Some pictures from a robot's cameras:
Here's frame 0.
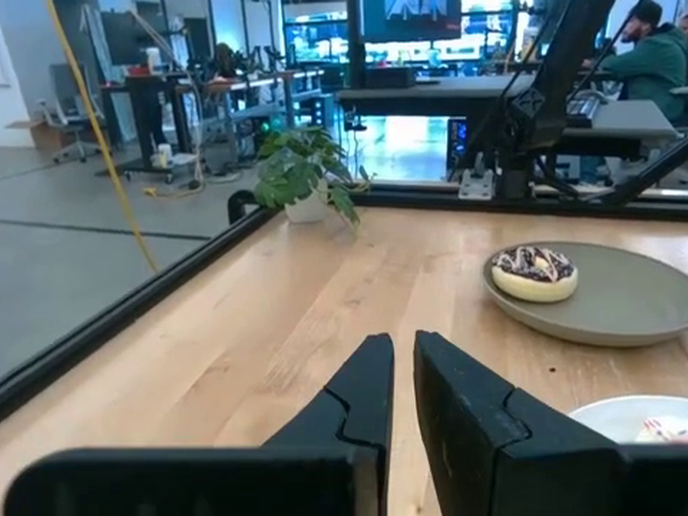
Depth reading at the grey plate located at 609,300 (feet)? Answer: 1.4
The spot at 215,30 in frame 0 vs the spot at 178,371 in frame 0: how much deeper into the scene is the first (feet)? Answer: 11.0
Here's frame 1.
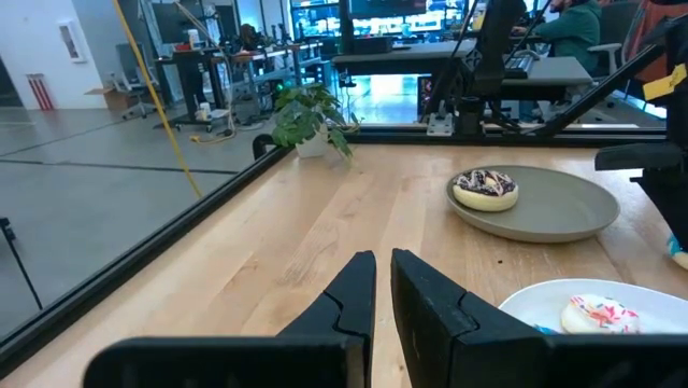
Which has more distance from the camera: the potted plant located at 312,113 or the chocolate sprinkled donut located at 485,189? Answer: potted plant
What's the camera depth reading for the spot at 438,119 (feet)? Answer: 2.5
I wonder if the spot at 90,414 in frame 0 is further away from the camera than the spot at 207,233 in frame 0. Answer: No
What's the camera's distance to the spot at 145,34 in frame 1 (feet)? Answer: 11.6
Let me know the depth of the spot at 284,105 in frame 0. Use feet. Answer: 13.0
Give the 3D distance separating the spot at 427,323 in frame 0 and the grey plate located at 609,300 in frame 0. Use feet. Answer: 0.6
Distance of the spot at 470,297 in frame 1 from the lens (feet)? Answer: 0.2
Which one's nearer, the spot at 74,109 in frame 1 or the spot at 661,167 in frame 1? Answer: spot at 661,167 in frame 1
